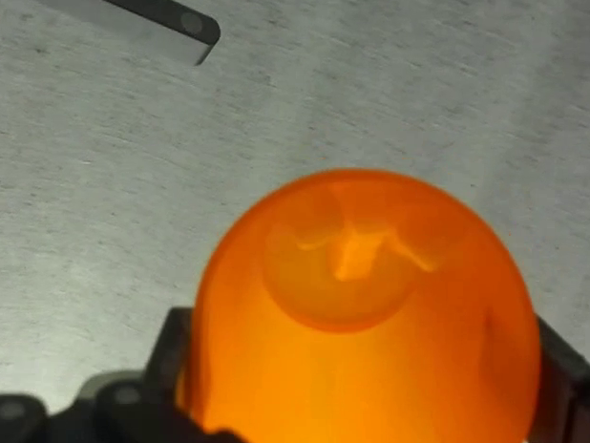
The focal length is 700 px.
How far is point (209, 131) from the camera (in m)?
1.06
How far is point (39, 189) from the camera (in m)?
1.07
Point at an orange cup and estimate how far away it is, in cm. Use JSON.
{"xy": [357, 397], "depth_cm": 16.0}
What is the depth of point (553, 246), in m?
1.16
